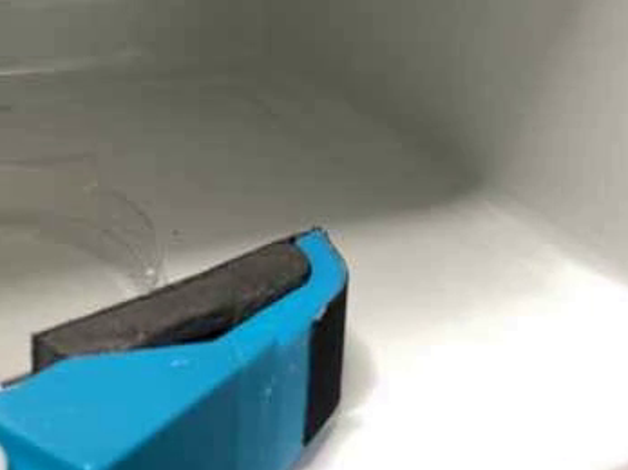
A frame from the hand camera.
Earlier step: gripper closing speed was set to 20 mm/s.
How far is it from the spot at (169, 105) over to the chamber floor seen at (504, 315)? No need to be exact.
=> Between the spot at (169, 105) and the chamber floor seen at (504, 315), the distance is 7 in.
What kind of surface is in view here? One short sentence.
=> It's a smooth, pale white-grey surface with a wall rising on the right.
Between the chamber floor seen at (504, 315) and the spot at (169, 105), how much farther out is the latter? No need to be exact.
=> The offset in depth of the spot at (169, 105) relative to the chamber floor seen at (504, 315) is 4 in.
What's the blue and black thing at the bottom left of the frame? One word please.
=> Gripper
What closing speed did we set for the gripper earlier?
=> 20 mm/s
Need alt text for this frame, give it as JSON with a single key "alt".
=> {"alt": "Blue gripper finger with black pads over a smooth, pale surface, partly in shadow"}
